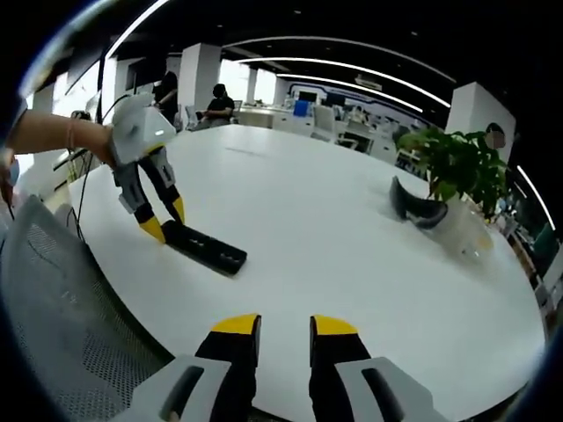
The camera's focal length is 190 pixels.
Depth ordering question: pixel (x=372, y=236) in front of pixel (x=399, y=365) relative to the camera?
No
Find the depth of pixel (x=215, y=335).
About 7.7 centimetres
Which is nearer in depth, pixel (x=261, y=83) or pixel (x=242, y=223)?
Pixel (x=242, y=223)
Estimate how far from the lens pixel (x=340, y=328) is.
About 8.4 centimetres
